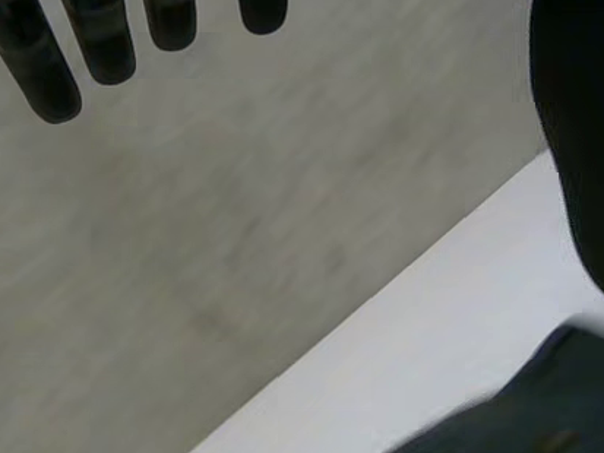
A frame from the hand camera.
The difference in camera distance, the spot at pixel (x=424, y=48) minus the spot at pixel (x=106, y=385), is 10 in.
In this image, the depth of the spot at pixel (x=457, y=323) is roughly 22 in.
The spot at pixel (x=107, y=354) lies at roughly 24 in from the camera.
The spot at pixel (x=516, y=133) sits 36 in from the camera.
